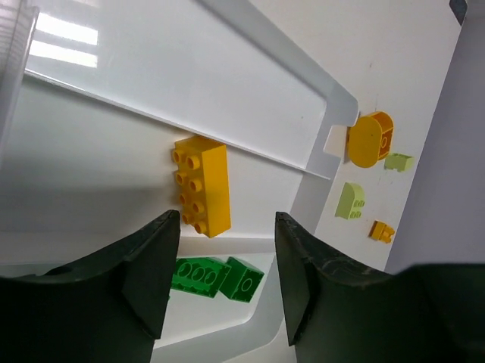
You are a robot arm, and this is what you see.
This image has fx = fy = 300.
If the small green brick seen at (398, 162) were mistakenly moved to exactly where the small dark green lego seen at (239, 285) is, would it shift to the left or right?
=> left
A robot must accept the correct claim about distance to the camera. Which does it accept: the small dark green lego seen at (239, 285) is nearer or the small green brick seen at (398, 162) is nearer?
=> the small dark green lego is nearer
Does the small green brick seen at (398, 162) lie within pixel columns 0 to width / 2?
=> no
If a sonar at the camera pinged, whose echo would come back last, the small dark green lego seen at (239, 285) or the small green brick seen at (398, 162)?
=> the small green brick
